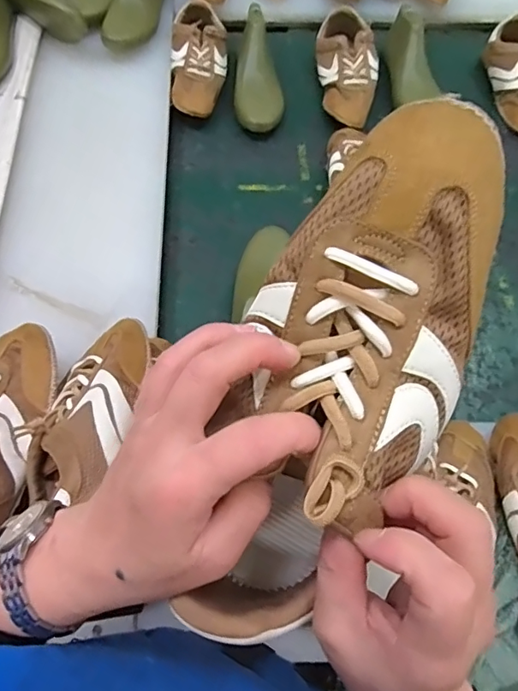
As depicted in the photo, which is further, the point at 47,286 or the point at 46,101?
the point at 46,101

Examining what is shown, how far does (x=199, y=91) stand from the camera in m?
0.874

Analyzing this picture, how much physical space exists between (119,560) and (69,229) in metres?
0.592

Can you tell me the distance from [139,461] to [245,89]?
849 mm

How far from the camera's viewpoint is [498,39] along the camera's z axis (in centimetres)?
99.3

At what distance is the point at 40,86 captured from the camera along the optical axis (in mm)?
849

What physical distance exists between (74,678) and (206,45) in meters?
0.973

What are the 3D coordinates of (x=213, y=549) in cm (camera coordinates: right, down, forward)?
(-1.9, 8.4, 20.7)

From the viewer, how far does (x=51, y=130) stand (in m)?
0.786

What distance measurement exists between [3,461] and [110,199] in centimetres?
42.0

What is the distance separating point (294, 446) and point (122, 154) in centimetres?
70.1

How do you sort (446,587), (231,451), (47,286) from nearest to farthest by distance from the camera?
(446,587), (231,451), (47,286)

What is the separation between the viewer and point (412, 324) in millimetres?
222

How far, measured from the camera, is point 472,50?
3.593 feet

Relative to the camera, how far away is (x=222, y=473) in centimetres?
19.3

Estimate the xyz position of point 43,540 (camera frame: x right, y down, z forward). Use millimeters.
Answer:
(-101, 91, 229)

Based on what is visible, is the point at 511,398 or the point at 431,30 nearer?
the point at 511,398

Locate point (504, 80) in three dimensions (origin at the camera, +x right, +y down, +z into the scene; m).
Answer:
(0.434, -0.471, 0.965)

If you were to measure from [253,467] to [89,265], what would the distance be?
57.4 cm

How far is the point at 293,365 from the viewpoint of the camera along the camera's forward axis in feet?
0.714

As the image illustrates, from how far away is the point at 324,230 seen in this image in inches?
8.60

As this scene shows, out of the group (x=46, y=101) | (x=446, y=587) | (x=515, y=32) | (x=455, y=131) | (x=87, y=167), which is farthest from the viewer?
(x=515, y=32)

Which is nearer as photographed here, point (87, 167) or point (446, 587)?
point (446, 587)
